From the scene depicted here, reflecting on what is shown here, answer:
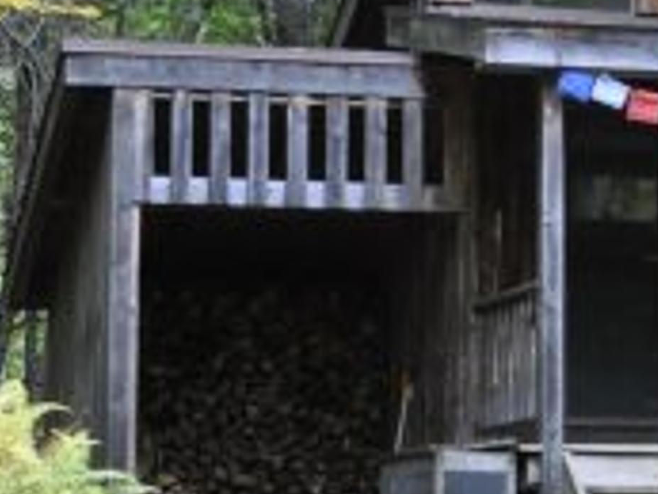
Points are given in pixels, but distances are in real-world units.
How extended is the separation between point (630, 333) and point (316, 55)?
2.85 metres

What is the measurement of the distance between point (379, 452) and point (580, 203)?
3.23m

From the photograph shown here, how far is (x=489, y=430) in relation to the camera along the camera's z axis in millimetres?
13891

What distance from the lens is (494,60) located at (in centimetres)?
1221

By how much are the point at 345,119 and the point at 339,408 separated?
13.1 feet

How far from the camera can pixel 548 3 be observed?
14.7 meters

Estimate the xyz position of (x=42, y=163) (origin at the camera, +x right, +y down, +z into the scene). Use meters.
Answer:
(-2.08, -0.61, 16.62)

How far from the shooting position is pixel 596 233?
14667 millimetres

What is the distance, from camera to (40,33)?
2118 cm

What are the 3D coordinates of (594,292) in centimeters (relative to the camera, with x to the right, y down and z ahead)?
(173, 29, 1464)

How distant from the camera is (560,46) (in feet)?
40.3

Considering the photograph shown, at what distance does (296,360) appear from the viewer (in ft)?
56.9

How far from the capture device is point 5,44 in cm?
2090

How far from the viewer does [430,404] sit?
15.3m

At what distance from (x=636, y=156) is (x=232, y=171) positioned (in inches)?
106

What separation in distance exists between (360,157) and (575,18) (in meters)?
1.65

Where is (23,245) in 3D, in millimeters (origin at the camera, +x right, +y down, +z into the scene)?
(-2488, -11, 18698)

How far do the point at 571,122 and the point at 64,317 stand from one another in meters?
5.71
